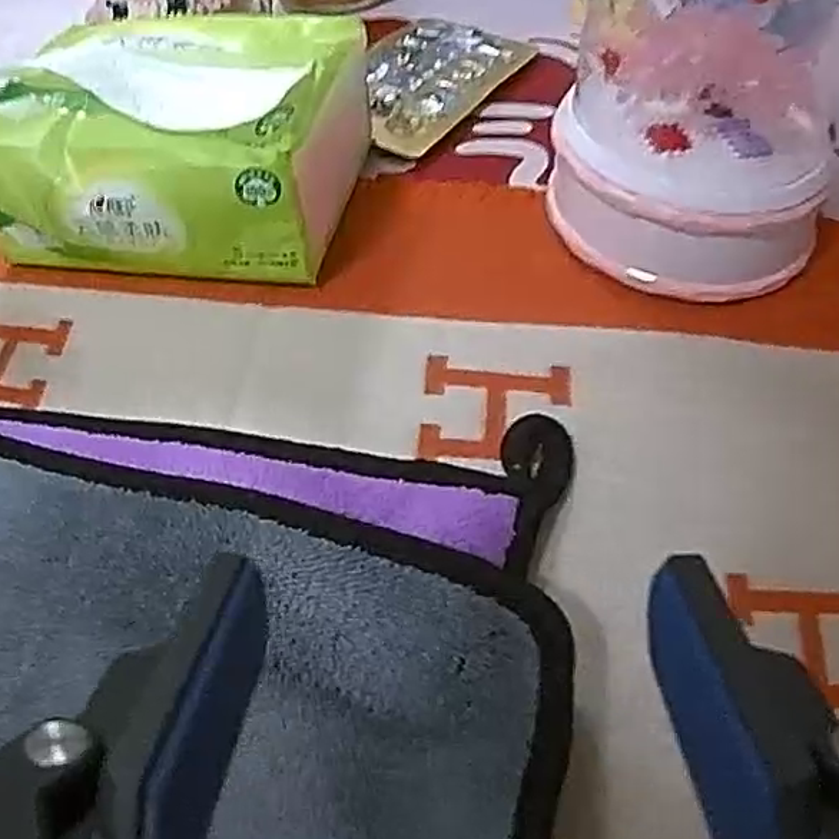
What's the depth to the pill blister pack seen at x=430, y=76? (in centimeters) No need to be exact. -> 40 centimetres
